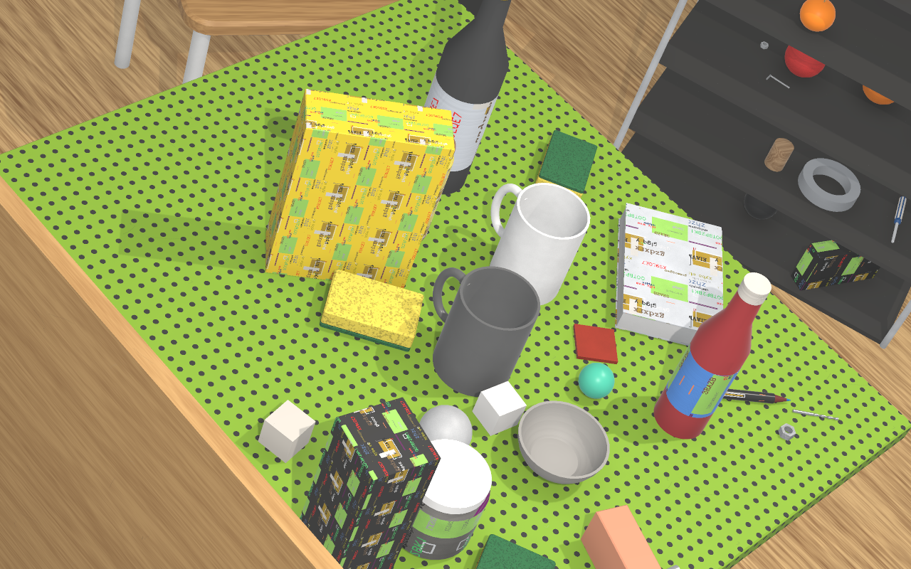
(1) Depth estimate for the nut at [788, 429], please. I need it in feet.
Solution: 6.7 feet.
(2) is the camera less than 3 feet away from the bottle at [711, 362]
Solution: No.
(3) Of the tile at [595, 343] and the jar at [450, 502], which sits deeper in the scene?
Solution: The tile.
